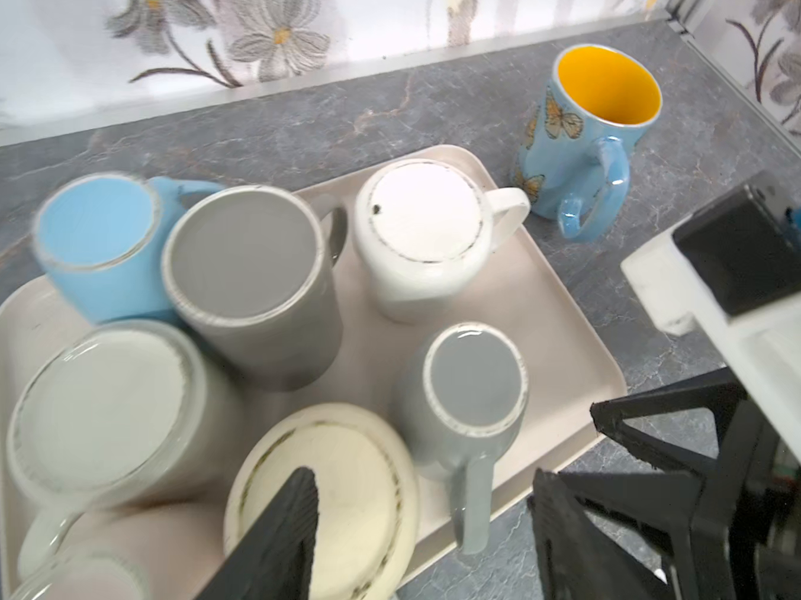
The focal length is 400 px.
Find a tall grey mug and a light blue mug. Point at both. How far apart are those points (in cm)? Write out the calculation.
Tall grey mug: pixel (253, 279), depth ≈ 19.0 cm
Light blue mug: pixel (99, 244), depth ≈ 19.7 cm
Difference in the image plane ≈ 8.1 cm
Depth difference = 19.7 − 19.0 = 0.7 cm
Distance = √(difference in the image plane² + depth difference²) = √(8.1² + 0.7²) = 8.1 cm
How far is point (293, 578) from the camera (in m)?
0.080
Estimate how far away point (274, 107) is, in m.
0.395
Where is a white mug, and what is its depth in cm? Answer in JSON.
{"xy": [424, 238], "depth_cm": 24.3}
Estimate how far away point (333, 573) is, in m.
0.158
